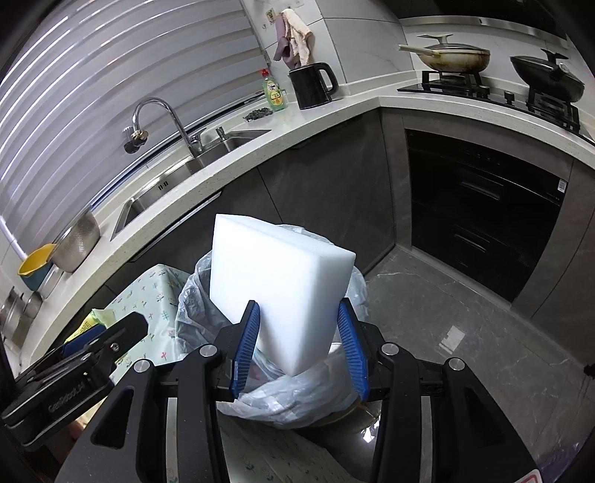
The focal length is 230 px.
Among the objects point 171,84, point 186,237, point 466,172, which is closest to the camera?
point 186,237

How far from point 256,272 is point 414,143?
31.39 inches

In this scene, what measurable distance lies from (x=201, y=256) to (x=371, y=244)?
0.721 m

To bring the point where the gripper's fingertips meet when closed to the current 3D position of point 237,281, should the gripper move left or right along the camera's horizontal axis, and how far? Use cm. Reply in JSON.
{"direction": "left", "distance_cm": 3.8}

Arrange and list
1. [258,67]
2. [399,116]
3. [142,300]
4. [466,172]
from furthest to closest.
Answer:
[258,67], [399,116], [466,172], [142,300]

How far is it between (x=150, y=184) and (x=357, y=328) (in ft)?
3.385

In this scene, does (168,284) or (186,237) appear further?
(186,237)

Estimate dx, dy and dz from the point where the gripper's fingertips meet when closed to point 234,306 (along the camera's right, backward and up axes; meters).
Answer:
(-0.041, -0.010, 0.001)

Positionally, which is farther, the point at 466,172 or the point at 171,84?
the point at 171,84

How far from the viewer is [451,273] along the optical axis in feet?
2.992

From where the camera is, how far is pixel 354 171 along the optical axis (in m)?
0.745

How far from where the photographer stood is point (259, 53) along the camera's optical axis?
861 mm

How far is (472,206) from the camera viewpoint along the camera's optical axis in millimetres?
628

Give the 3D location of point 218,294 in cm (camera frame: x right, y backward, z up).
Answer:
(-5.7, -15.4, -3.1)

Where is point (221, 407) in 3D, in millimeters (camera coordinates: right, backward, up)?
(-74, -176, -152)

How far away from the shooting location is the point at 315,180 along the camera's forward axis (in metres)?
0.674

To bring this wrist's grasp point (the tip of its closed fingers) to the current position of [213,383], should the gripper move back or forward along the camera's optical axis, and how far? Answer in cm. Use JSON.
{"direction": "back", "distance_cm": 6.8}

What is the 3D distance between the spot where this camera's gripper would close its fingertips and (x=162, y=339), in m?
0.249

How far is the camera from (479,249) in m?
0.697

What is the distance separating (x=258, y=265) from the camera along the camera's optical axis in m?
0.121

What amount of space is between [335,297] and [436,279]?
1065 millimetres

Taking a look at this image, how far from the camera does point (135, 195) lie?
0.798 metres

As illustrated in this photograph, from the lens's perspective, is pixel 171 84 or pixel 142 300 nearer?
pixel 142 300

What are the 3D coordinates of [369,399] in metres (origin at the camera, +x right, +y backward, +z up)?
(0.023, -0.061, -0.049)

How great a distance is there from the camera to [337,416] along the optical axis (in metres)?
0.371

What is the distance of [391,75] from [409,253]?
0.900 metres

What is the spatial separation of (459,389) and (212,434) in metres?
0.072
